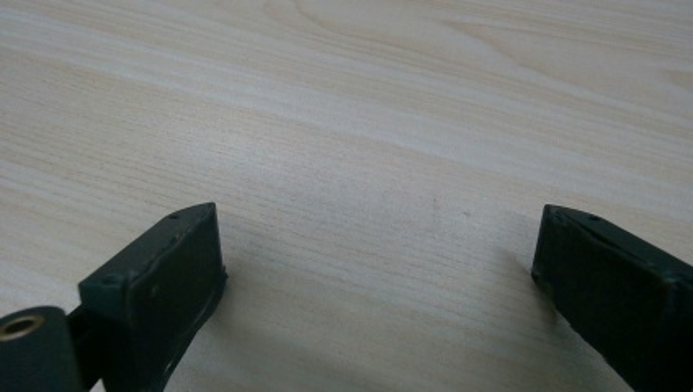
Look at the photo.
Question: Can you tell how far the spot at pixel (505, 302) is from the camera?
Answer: 3.9 inches

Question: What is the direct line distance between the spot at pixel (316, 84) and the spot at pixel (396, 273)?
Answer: 3.1 inches

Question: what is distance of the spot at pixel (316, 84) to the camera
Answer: 5.4 inches

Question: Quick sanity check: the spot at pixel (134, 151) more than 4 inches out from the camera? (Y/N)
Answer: Y

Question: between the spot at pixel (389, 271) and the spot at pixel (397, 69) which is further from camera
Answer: The spot at pixel (397, 69)

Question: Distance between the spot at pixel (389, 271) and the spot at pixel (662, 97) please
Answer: 5.0 inches

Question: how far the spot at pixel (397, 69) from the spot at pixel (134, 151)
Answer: 4.0 inches

